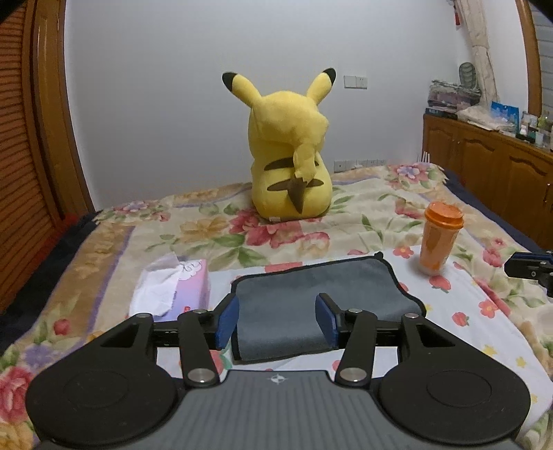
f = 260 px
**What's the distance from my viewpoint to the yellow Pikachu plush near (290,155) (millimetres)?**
644 millimetres.

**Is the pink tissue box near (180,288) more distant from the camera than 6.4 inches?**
Yes.

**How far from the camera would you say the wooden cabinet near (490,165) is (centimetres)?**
105.8 centimetres.

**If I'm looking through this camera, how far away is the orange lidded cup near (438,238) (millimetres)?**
405 millimetres.

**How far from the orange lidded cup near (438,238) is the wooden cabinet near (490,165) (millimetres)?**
1206 millimetres.

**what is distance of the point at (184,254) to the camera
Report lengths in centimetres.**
60.9 centimetres.

